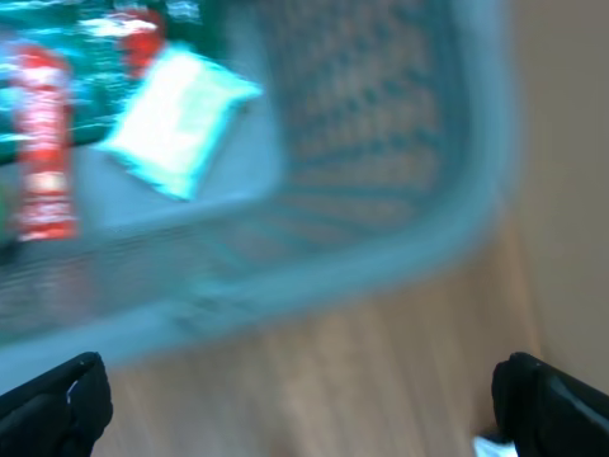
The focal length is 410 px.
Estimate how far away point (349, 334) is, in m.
0.497
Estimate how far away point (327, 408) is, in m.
0.488
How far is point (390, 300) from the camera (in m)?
0.516
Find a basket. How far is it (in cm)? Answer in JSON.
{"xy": [387, 81], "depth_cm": 25.8}
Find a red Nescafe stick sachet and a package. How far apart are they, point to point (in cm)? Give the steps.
Red Nescafe stick sachet: at (43, 76), depth ≈ 32.6 cm
Package: at (182, 107), depth ≈ 36.0 cm
Difference in the image plane ≈ 10.2 cm
Depth difference = 36.0 - 32.6 = 3.4 cm
Total distance = sqrt(difference in the image plane^2 + depth difference^2) = sqrt(10.2^2 + 3.4^2) = 10.8 cm
